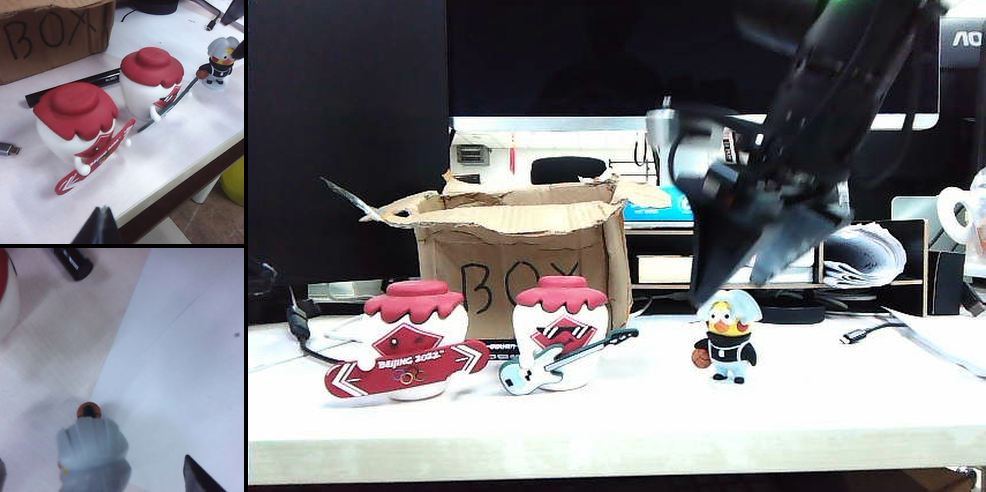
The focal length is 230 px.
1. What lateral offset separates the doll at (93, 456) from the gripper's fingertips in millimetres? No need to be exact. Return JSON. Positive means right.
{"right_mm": -1}
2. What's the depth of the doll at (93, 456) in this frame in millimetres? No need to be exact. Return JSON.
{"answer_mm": 101}
